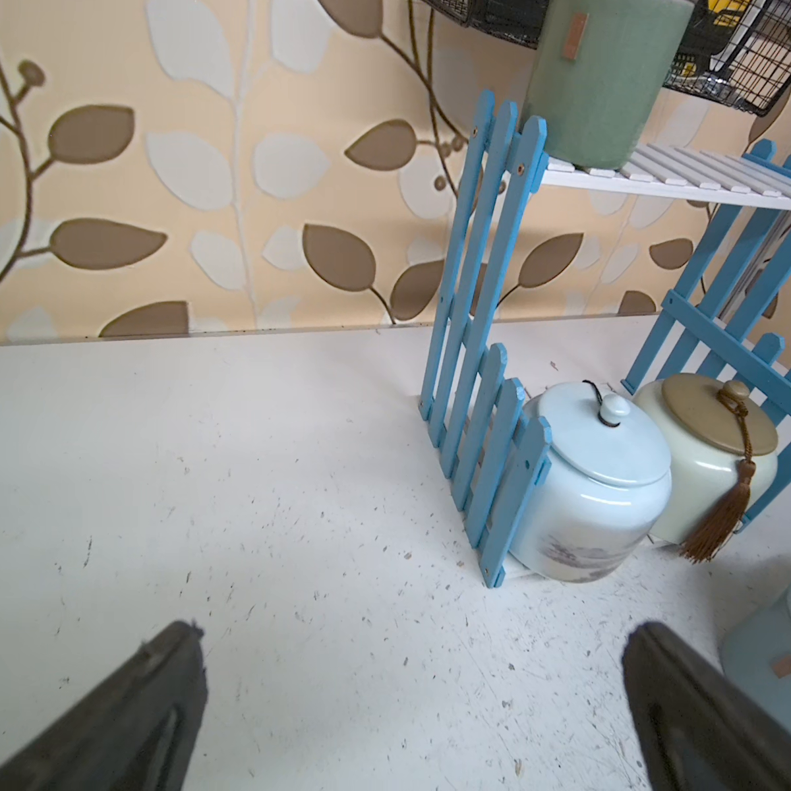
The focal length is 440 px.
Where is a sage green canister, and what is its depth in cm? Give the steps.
Position in the image: (606, 42)
Edges: (536, 56), (659, 89)
Span in pixels = sqrt((659 - 536)^2 + (89 - 56)^2) = 127 px
Actual span: about 7.4 cm
Distance = focal length * actual span / span in pixels = 440 * 7.4 / 127 = 25.6 cm
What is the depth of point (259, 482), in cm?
39.8
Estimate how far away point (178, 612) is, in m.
0.309
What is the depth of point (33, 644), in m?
0.281
